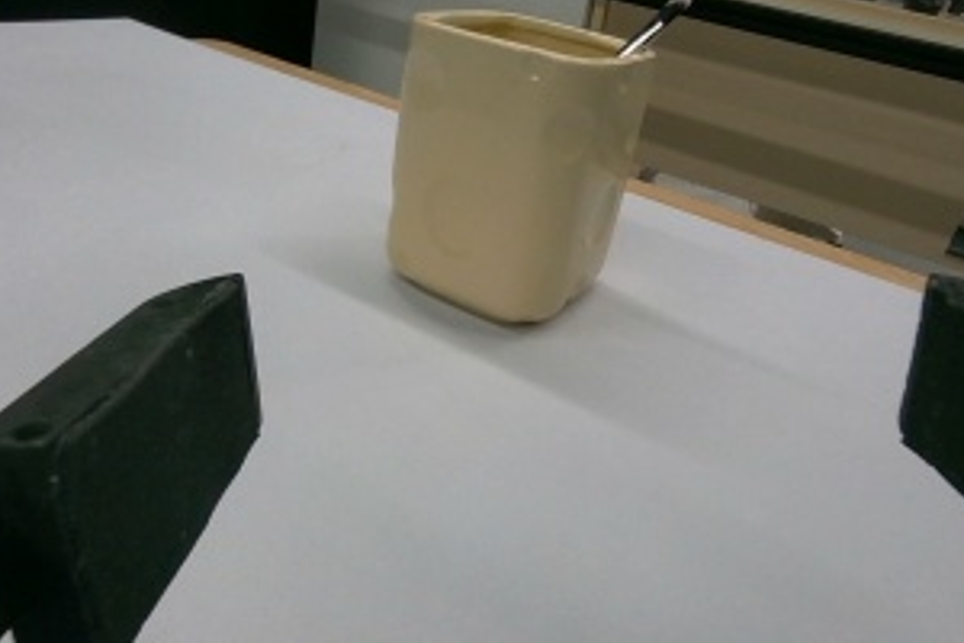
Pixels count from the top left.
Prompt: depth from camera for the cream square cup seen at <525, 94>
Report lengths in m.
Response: 0.240

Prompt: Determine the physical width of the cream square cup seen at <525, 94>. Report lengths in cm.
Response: 9.3

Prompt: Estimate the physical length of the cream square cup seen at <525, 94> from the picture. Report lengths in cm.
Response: 13.2

